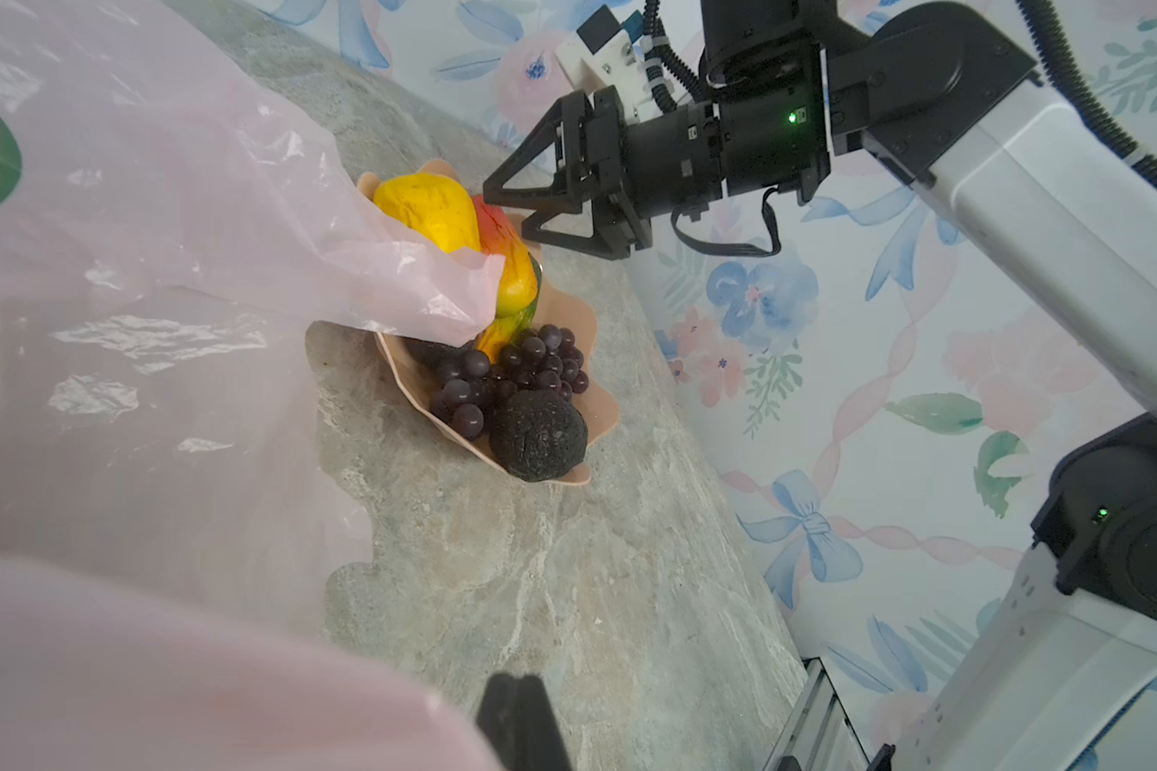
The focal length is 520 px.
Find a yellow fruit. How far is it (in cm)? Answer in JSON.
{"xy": [422, 199], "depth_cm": 31.8}
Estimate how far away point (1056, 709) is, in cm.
30.4
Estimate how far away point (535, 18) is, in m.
0.578
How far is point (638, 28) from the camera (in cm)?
35.8
